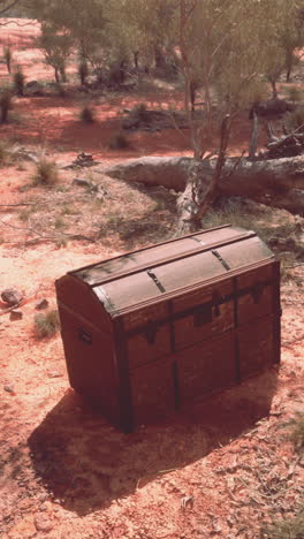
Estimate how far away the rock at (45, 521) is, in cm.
376.1
